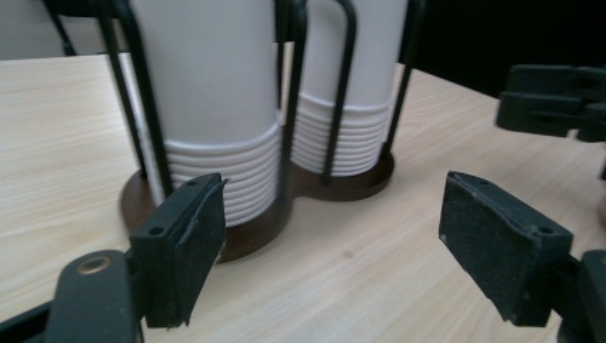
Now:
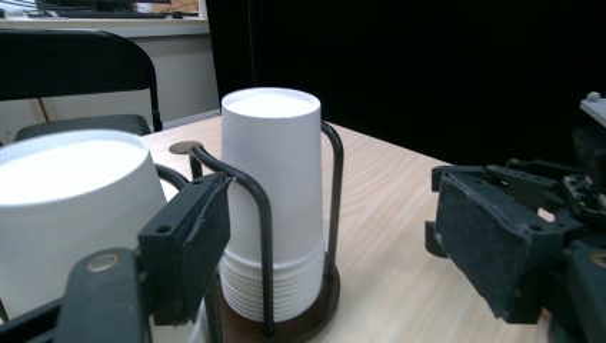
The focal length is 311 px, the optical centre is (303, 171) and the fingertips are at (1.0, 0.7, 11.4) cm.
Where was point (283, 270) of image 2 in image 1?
[352, 116]
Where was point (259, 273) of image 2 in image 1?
[330, 115]
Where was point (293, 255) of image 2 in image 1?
[364, 102]
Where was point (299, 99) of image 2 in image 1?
out of view
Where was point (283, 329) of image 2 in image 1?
[340, 182]
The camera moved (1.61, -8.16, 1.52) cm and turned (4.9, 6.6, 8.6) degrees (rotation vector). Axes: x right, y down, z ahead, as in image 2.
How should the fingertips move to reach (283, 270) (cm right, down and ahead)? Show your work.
Match in image 1: (352, 116)
Lens distortion: small
Corrected for the turn = (352, 116) rotated by (-4.9, -6.6, -8.6) degrees = (309, 140)
Shift in y = 140 - 270 = -130 px
Pixels from centre = 140 - 171 = -31 px
Depth = (focal length * move down - pixels from centre * move ahead) / shift = (311 * (-8.16) - (-31) * 1.52) / (-130) = (-2537.76 - (-47.12)) / (-130) = -2490.64 / (-130) = 19.2 cm
Right of the camera = (x - centre x) * depth / focal length = (283 - 303) * 19.2 / 311 = -1.2 cm
Down from the camera = (y - centre y) * depth / focal length = (270 - 171) * 19.2 / 311 = 6.1 cm
Offset = (right, down, depth) - fingertips = (-1.2, 6.1, 19.2) - (1.0, 0.7, 11.4) = (-2.2, 5.4, 7.8) cm
Between the fingers? no
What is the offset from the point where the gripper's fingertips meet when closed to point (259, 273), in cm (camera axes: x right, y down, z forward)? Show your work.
Match in image 1: (330, 115)
Lens distortion: small
Corrected for the turn = (330, 115) rotated by (-4.9, -6.6, -8.6) degrees = (288, 141)
Shift in y = 141 - 273 = -132 px
Pixels from centre = 141 - 171 = -30 px
Depth = (focal length * move down - pixels from centre * move ahead) / shift = (311 * (-8.16) - (-30) * 1.52) / (-132) = (-2537.76 - (-45.6)) / (-132) = -2492.16 / (-132) = 18.9 cm
Right of the camera = (x - centre x) * depth / focal length = (259 - 303) * 18.9 / 311 = -2.7 cm
Down from the camera = (y - centre y) * depth / focal length = (273 - 171) * 18.9 / 311 = 6.2 cm
Offset = (right, down, depth) - fingertips = (-2.7, 6.2, 18.9) - (1.0, 0.7, 11.4) = (-3.7, 5.5, 7.5) cm
Between the fingers? no
